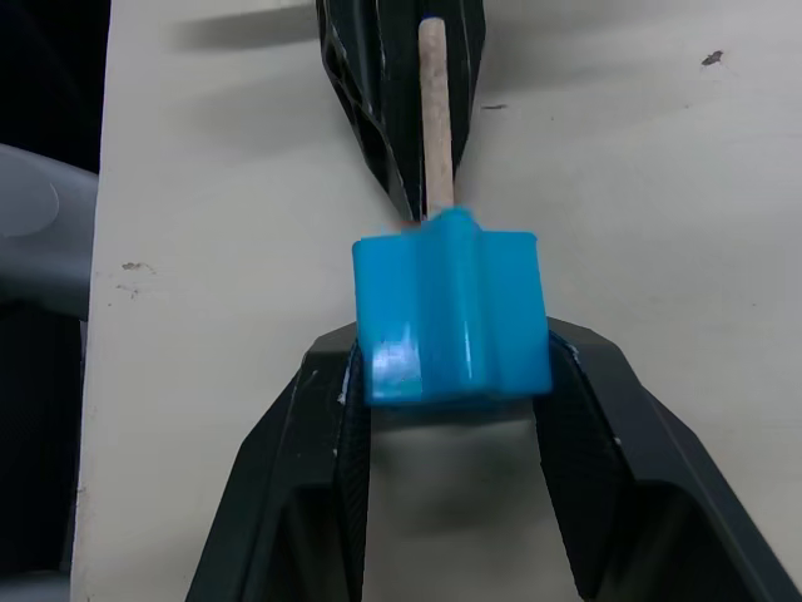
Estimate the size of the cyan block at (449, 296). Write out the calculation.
True size ≈ 2.9 cm
Endpoints: (442, 213), (458, 401)
Size in the image = sqrt((458 - 442)^2 + (401 - 213)^2) = 189 px
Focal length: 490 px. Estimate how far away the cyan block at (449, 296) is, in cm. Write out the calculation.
Distance from the camera = focal length * true size / size in the image = 490 * 2.9 / 189 = 7.5 cm
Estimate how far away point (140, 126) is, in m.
0.13
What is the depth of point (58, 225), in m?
0.28
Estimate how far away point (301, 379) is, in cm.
7.1
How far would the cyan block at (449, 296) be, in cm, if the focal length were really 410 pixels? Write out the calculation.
Distance from the camera = focal length * true size / size in the image = 410 * 2.9 / 189 = 6.3 cm
